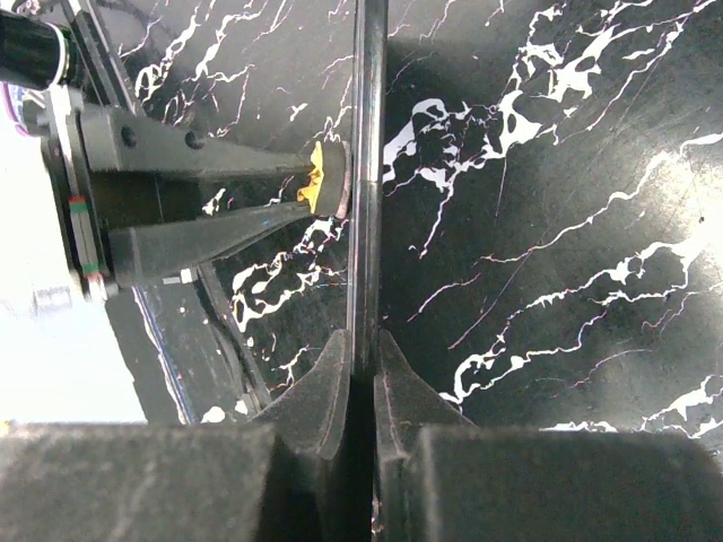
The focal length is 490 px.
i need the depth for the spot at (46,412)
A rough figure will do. Maybe 544 millimeters.
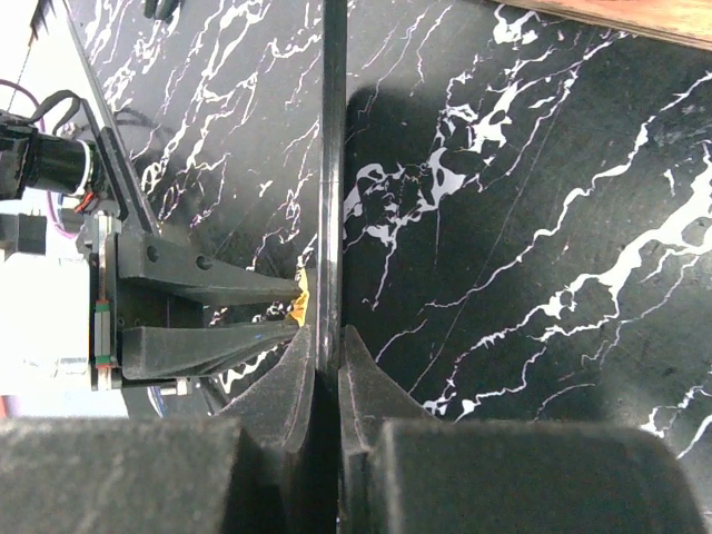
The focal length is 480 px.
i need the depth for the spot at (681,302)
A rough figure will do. Maybe 205 millimeters.
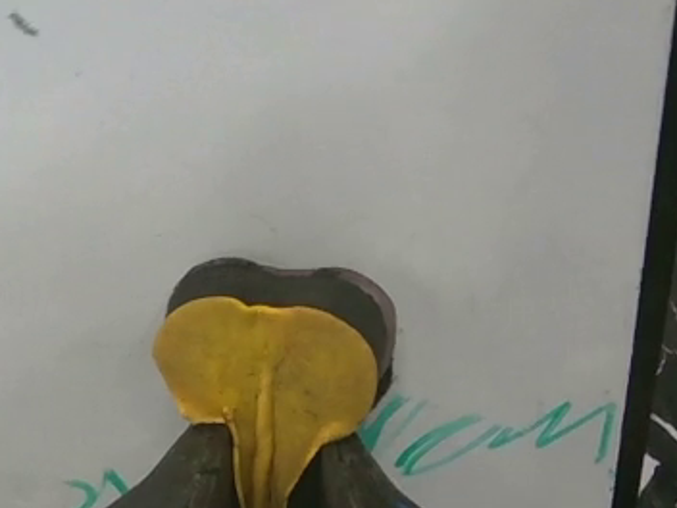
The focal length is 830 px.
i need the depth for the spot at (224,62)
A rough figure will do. Maybe 125 millimeters.
